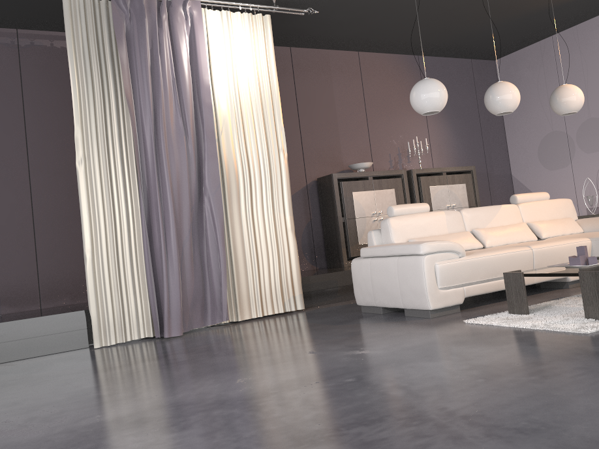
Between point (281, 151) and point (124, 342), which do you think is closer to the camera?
point (124, 342)

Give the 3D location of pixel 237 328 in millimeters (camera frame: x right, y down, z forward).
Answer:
(-507, 845, 4734)

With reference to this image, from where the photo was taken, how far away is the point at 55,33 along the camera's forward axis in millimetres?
5674

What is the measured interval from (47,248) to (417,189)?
4258 mm

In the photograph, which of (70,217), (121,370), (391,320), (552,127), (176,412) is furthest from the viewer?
(552,127)

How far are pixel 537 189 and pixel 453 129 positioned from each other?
147 cm

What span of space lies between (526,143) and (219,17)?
5.04 metres

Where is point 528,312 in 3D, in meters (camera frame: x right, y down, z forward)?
(1.44, 0.55, 3.67)

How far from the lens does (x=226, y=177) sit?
5.15 metres

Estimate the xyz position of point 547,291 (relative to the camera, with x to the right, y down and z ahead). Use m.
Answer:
(2.03, 0.55, 4.78)

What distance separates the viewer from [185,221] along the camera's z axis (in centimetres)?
481

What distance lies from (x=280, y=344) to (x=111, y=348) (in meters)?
1.50

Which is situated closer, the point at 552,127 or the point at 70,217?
the point at 70,217

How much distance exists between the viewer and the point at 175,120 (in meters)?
4.84

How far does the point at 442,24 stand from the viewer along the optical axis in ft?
22.2

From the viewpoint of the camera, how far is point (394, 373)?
262 centimetres

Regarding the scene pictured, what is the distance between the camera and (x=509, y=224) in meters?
5.37

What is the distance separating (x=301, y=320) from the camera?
4748mm

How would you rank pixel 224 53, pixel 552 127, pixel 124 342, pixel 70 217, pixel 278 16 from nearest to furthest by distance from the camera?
pixel 124 342 → pixel 224 53 → pixel 70 217 → pixel 278 16 → pixel 552 127

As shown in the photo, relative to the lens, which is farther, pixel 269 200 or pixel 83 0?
pixel 269 200

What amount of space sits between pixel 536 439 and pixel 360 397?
0.77 m

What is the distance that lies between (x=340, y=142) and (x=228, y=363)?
171 inches

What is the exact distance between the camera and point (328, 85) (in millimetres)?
7156
